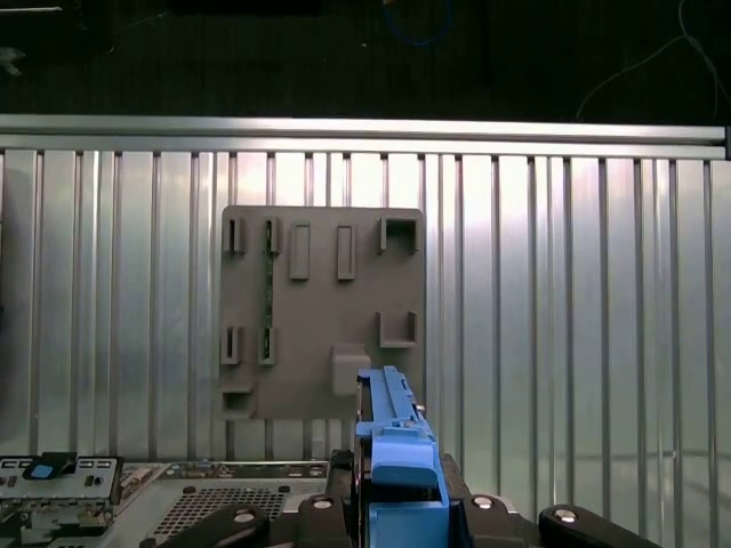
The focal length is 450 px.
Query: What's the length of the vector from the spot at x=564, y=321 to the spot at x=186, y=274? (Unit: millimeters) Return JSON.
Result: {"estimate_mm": 403}
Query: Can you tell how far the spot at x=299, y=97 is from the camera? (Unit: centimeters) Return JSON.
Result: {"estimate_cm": 128.3}
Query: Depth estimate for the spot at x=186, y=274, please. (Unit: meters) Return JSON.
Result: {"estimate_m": 0.466}
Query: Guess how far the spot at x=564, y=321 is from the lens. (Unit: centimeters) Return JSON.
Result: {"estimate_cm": 48.4}
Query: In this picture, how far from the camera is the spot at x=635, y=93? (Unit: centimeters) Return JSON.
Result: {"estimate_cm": 133.7}
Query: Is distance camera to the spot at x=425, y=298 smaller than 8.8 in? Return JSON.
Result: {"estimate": false}
